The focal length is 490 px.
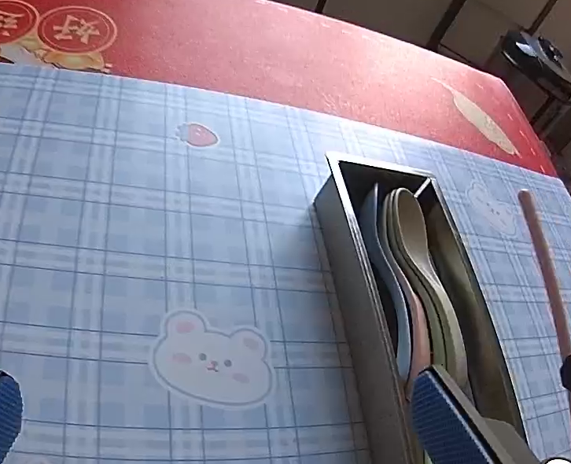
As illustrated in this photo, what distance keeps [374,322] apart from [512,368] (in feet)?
0.518

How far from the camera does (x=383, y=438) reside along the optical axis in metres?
0.240

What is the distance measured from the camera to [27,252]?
23.8cm

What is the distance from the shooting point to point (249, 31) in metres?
0.468

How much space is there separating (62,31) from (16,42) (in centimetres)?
4.4

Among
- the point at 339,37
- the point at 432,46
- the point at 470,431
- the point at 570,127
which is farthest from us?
the point at 570,127

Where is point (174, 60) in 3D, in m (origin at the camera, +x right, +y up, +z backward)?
(-0.092, 0.149, -0.392)

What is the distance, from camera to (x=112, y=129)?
317 mm

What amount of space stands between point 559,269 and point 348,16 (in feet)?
3.658

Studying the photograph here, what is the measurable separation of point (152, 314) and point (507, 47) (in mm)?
1302

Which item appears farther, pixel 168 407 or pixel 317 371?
pixel 317 371

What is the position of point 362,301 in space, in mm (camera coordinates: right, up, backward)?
(44, -39, -274)

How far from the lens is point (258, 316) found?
0.903ft

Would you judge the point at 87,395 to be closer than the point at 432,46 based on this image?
Yes

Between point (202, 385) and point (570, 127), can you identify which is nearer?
point (202, 385)

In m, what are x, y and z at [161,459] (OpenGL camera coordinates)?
(-0.056, -0.108, -0.206)

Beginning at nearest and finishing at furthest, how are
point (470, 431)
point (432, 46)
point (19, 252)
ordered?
point (470, 431)
point (19, 252)
point (432, 46)

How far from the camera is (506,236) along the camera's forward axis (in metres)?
0.430

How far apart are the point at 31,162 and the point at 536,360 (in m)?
0.402

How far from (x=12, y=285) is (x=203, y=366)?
0.110 m

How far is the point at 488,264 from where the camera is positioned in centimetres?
39.3

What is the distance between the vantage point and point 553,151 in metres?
1.800

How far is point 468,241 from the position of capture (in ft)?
1.312
